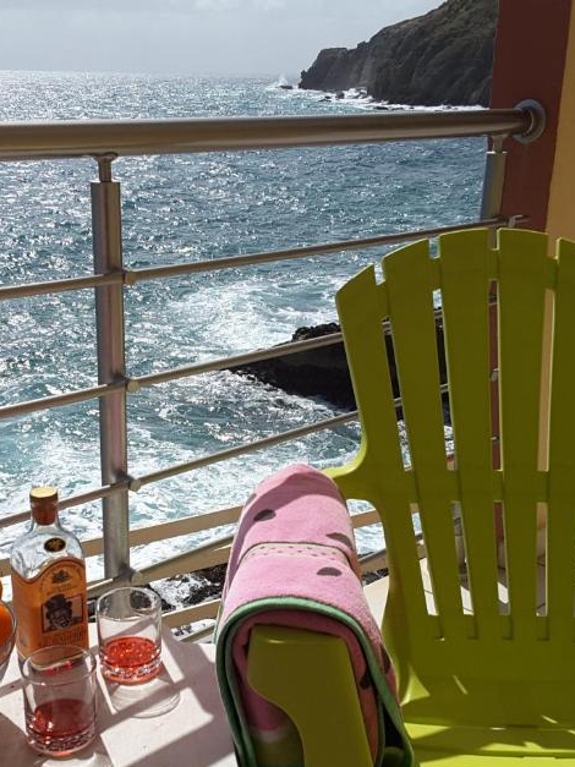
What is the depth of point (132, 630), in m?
1.205
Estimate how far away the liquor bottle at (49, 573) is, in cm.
114.5
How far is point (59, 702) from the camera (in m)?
1.053
